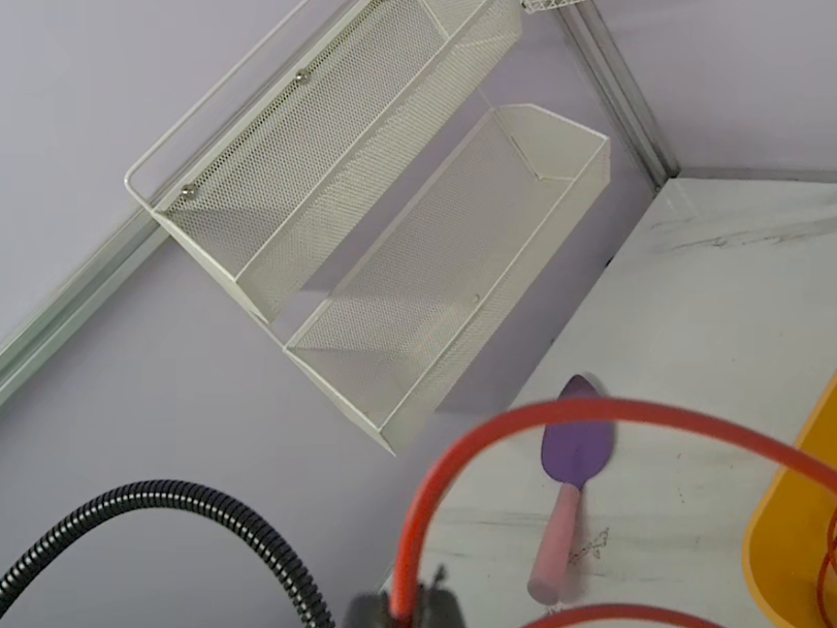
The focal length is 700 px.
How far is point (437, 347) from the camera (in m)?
0.70
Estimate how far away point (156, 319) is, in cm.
60.7
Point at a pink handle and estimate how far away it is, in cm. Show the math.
Location: (555, 548)
Opposite edges: (540, 602), (573, 486)
Apparent span = √((573 - 540)² + (602 - 486)²) = 121 px
True span ≈ 9.9 cm
Distance = focal length · true span / apparent span = 700 · 9.9 / 121 = 57.3 cm
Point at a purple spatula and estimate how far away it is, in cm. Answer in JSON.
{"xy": [576, 445], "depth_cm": 64.6}
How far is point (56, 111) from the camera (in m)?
0.56
